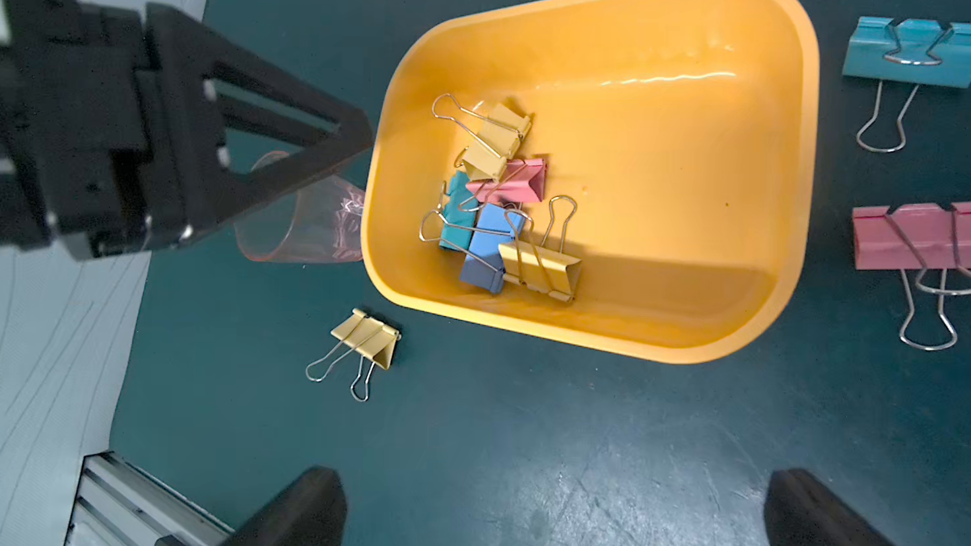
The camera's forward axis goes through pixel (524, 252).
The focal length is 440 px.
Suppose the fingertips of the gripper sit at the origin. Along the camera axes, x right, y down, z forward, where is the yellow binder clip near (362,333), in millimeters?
[-142, 14, 251]
